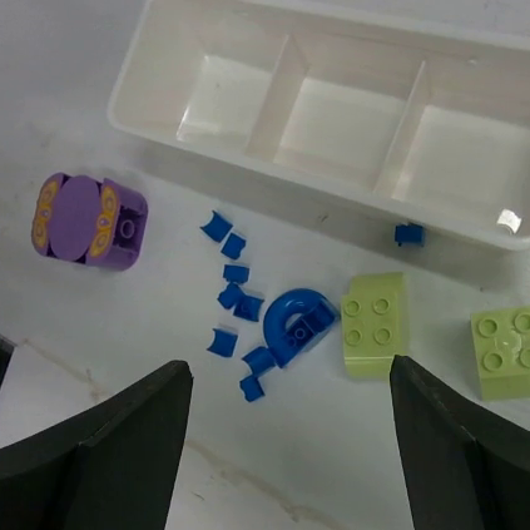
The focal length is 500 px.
sideways move needed to align with the white three-compartment tray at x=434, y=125, in cm? Round it.
right by 8cm
What's the left-right separation from the fingertips to the yellow-green lego at x=511, y=353, in cm? Round it.
right by 10cm
If we only count the gripper's forward direction, how far is the yellow-green lego at x=511, y=353 from the fingertips, in cm? Round it.
5cm
Let me know the depth of the white three-compartment tray. I need it in cm. Round it.
30cm
